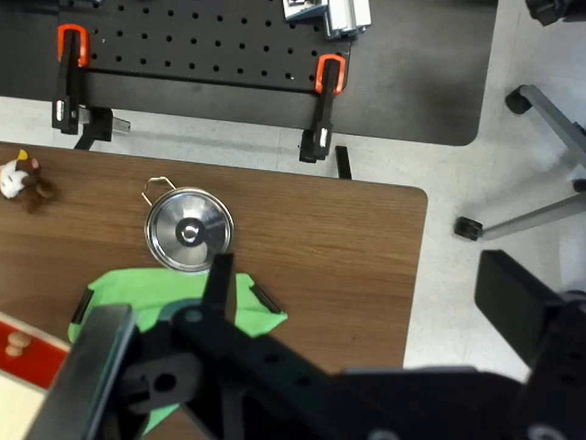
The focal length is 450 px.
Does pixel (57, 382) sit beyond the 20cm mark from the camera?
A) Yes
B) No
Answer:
B
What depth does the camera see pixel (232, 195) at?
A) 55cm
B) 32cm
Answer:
A
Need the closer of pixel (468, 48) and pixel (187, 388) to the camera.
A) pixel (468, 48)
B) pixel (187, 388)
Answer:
B
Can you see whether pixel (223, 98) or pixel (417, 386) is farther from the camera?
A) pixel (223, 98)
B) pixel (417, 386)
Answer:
A
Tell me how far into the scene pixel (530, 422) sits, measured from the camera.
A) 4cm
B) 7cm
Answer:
B
